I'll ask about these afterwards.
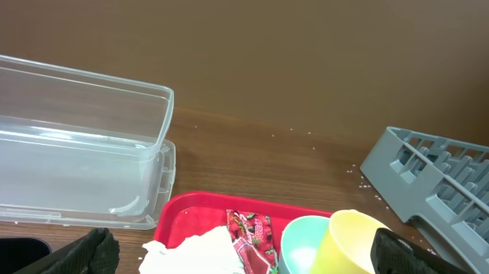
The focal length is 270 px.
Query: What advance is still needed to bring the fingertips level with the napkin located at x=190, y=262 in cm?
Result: About 12.2 centimetres
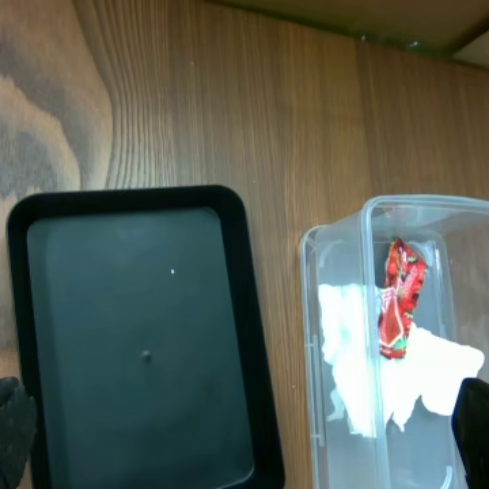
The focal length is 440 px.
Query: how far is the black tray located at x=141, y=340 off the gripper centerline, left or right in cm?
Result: Left: 8.6 centimetres
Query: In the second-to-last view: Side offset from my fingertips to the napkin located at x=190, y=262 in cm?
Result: Left: 5.5 centimetres
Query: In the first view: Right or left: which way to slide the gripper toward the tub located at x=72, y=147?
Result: Left
